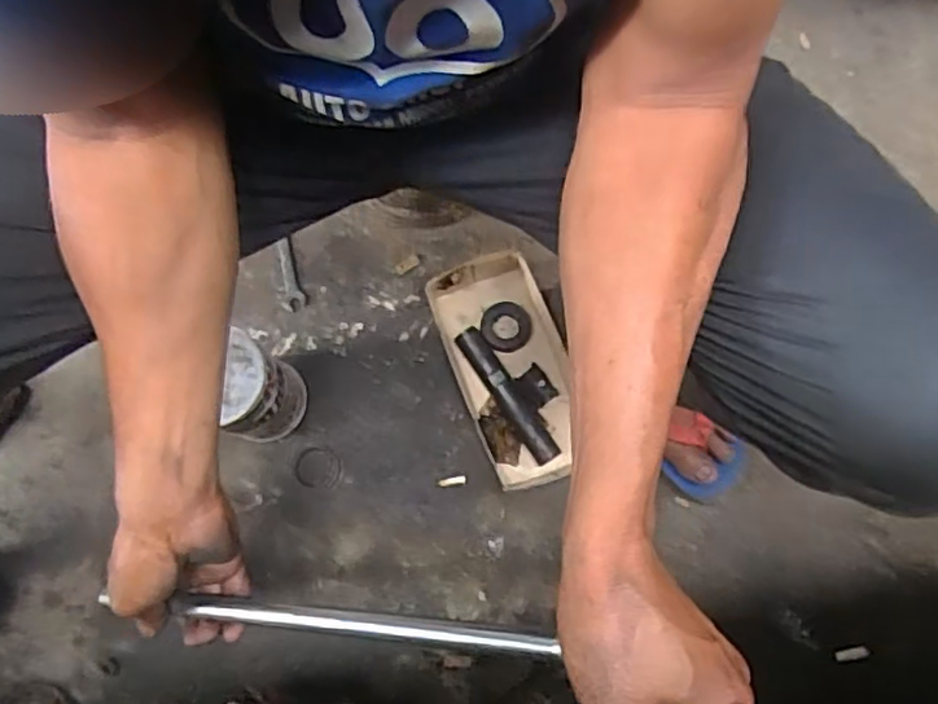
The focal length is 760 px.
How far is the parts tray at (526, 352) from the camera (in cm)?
78.4
